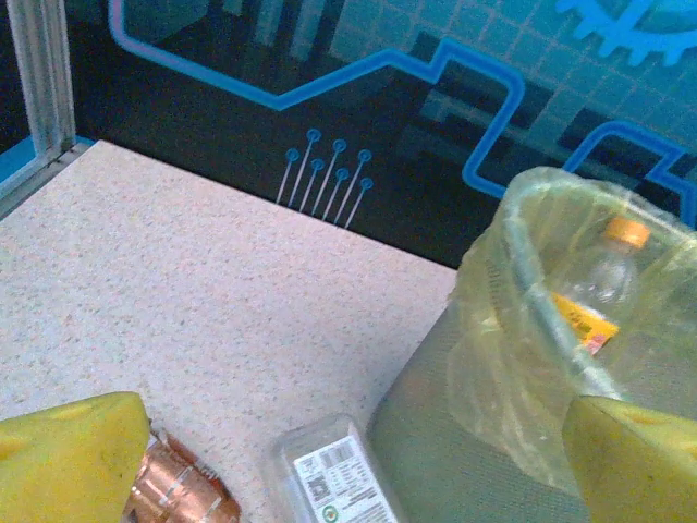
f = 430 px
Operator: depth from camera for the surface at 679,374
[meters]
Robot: The depth of the surface at 679,374 is 0.362 m.
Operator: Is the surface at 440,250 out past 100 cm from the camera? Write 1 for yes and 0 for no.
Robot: 0
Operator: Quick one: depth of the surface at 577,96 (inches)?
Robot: Measured from the camera, the surface at 577,96 is 19.5 in away.
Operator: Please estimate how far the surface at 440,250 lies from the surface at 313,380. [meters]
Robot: The vector from the surface at 440,250 to the surface at 313,380 has a length of 0.313 m.
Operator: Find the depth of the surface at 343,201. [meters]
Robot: The distance between the lens and the surface at 343,201 is 0.624 m.
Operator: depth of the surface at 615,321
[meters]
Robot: The surface at 615,321 sits 0.338 m from the camera.
